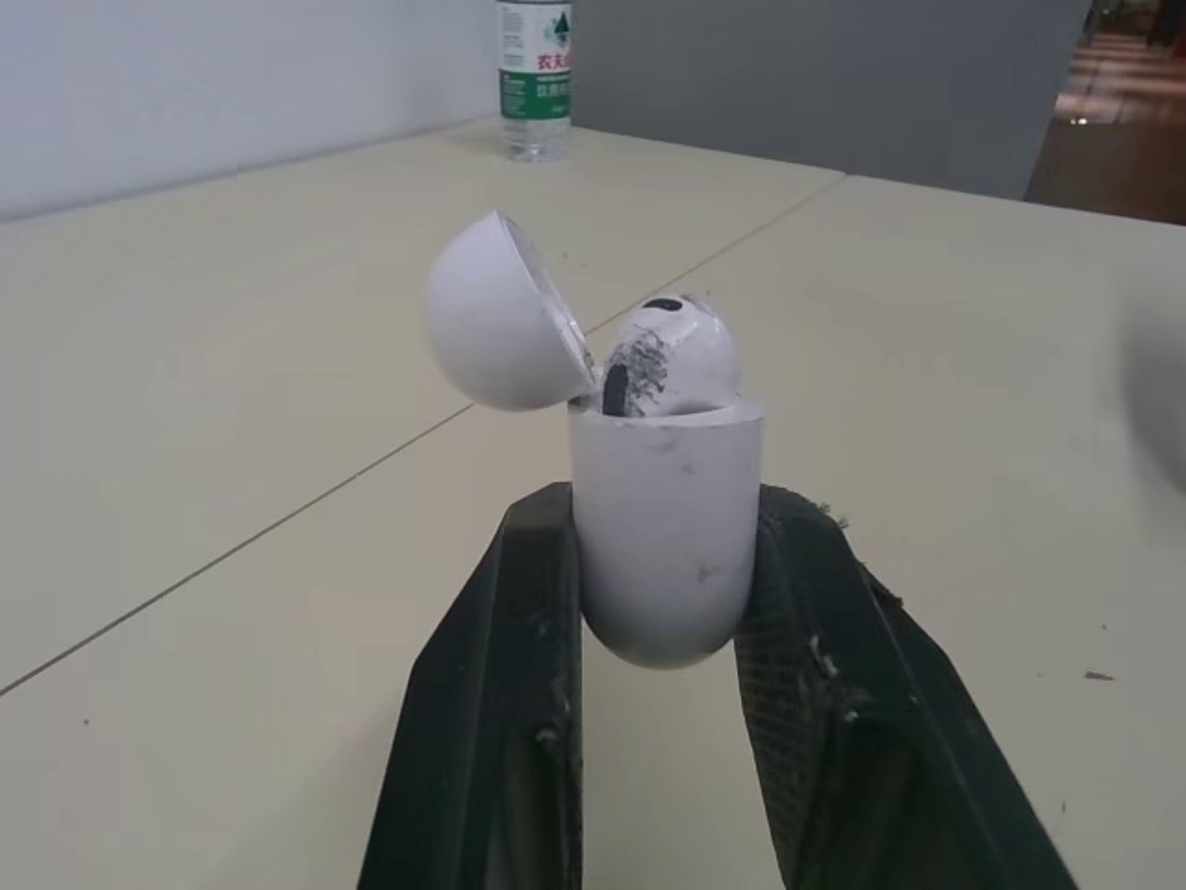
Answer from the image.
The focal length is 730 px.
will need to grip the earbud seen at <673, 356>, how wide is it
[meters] 0.013 meters.
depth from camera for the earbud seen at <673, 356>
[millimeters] 73 millimeters.
